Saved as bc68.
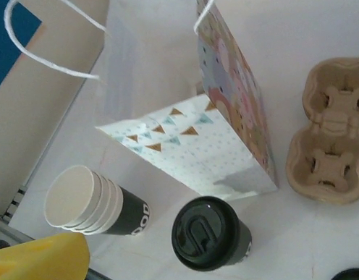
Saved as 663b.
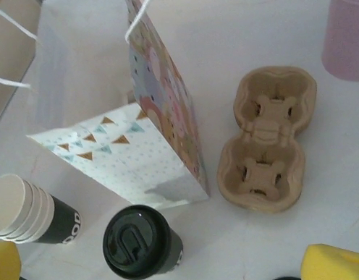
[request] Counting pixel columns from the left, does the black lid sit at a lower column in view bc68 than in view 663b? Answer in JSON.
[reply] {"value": "no"}
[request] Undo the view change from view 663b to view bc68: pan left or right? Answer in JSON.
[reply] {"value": "right"}
